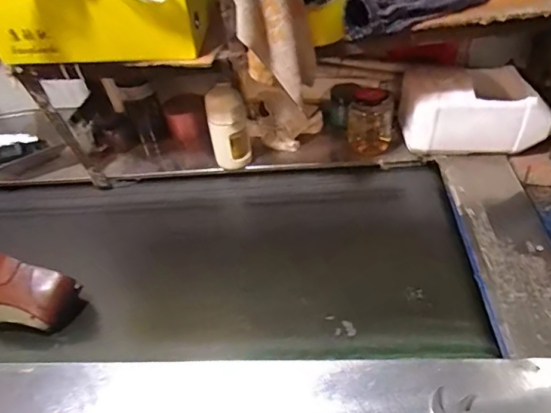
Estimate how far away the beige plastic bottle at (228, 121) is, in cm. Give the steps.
Endpoints: (221, 83), (236, 170)
Actual span: about 18.0 cm
Apparent span = sqrt((236 - 221)^2 + (170 - 83)^2) = 88 px
Focal length: about 470 px
Depth = focal length * actual span / apparent span = 470 * 18.0 / 88 = 96.1 cm
